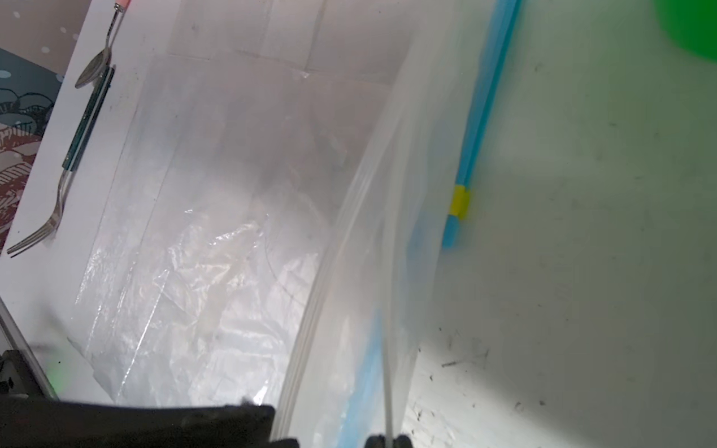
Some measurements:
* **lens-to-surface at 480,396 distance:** 6.3 in
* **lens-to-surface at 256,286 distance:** 9.9 in
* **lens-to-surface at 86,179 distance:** 16.9 in
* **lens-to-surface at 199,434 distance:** 3.6 in
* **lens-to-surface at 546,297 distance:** 6.0 in
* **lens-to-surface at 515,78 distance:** 7.1 in
